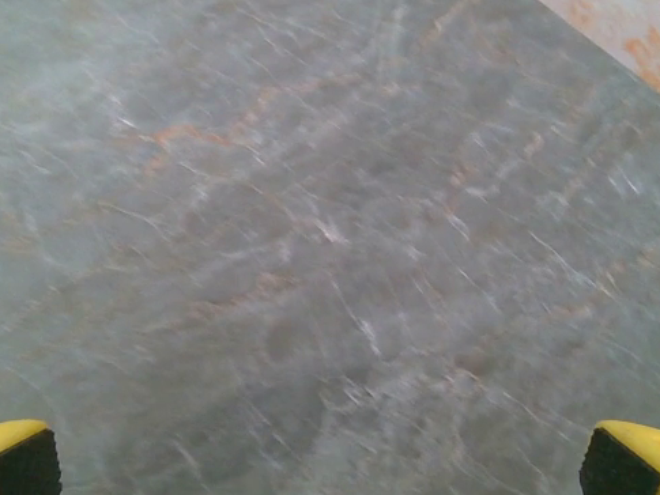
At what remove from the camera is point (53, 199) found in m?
0.193

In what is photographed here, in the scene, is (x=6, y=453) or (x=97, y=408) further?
(x=97, y=408)

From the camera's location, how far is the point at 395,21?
0.269 m

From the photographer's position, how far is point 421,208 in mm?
194

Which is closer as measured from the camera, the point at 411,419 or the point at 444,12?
the point at 411,419

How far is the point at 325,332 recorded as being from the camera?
16.4 cm

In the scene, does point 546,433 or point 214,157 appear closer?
point 546,433

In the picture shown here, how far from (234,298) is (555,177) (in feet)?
0.426

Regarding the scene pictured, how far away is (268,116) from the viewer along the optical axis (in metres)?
0.223

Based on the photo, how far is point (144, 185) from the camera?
198 mm

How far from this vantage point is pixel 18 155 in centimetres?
20.6

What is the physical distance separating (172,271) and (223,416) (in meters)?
0.053

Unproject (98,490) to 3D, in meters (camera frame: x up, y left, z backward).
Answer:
(-0.063, 0.060, -0.135)

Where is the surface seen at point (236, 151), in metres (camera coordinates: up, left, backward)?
(0.038, 0.037, -0.210)

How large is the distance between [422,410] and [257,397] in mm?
47

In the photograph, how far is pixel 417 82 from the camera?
0.784 feet

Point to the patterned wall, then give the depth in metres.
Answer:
[640,6], 0.295 metres

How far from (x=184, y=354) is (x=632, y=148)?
7.46 inches
